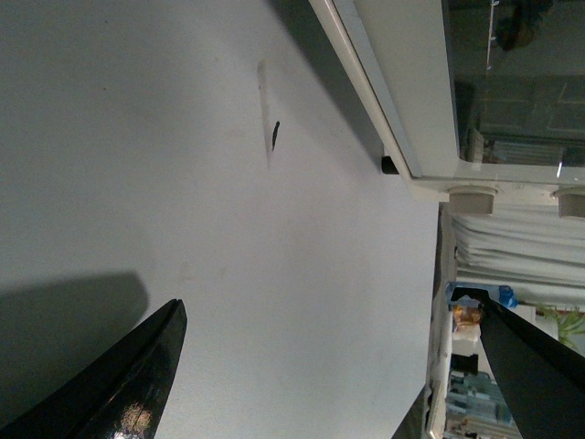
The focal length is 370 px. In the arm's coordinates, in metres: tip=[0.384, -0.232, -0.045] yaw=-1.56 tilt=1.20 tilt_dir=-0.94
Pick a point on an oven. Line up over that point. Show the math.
Oven: pixel (402, 82)
Spot straight below the gripper: (187, 288)
Offset right in the image ≈ 0.069 m
Offset up in the image ≈ 0.088 m
Image right, in the arm's axes = (cos(yaw), sin(yaw)) = (cos(-1.56), sin(-1.56)) = (0.011, -1.000)
Image up, in the arm's axes = (-sin(yaw), cos(yaw)) = (1.000, 0.011)
Move = offset right × image right + offset up × image up = 0.069 × (0.011, -1.000) + 0.088 × (1.000, 0.011) = (0.089, -0.068) m
Goal = tip + move = (0.384, -0.232) + (0.089, -0.068) = (0.473, -0.300) m
Length of the move = √(0.089² + (-0.068)²) = 0.112 m
Lined up before the move (within 0.02 m)? 0.112 ≥ 0.02, so no
